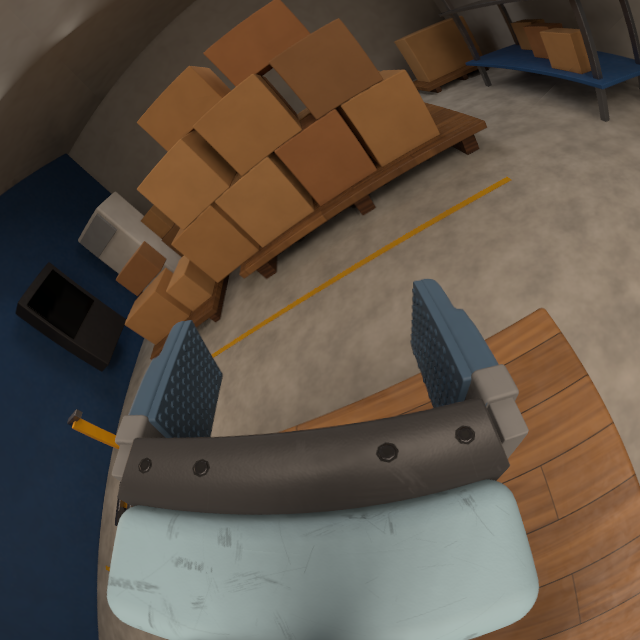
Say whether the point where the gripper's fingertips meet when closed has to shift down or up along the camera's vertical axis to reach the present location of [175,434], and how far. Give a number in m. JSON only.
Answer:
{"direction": "down", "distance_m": 0.035}

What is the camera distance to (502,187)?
1.880 metres

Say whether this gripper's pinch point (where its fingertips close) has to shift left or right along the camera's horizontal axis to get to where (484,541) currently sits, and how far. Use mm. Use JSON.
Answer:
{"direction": "right", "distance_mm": 36}

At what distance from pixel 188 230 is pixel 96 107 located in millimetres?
5798

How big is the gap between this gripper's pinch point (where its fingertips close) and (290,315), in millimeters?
2474

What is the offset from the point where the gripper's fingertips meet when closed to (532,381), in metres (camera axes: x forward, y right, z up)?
(0.382, 0.458, -0.125)

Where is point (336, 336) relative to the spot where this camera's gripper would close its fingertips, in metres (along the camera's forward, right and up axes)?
(1.983, 0.123, -0.111)

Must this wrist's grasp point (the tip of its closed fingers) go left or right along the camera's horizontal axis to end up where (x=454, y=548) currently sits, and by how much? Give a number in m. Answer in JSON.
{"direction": "right", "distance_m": 0.030}

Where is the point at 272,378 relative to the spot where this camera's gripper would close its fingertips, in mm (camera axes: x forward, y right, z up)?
(2146, -365, -451)

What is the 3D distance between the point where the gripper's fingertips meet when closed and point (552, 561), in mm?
622

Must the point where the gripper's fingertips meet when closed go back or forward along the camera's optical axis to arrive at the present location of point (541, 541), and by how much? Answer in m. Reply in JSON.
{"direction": "forward", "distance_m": 0.196}

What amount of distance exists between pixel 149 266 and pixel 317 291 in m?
2.564

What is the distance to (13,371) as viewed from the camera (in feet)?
8.641

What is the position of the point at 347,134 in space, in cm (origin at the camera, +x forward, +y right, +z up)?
(225.3, 24.0, 162.2)

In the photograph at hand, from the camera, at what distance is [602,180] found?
128.9 centimetres

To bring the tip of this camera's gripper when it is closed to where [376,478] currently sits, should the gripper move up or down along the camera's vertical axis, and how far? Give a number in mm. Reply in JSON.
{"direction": "down", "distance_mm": 26}

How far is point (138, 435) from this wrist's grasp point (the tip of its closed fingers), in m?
0.080

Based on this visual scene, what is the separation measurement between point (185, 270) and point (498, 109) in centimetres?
425.0

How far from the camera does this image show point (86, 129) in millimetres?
4602

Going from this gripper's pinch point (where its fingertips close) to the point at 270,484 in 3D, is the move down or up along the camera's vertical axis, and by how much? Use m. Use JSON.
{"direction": "down", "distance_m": 0.029}
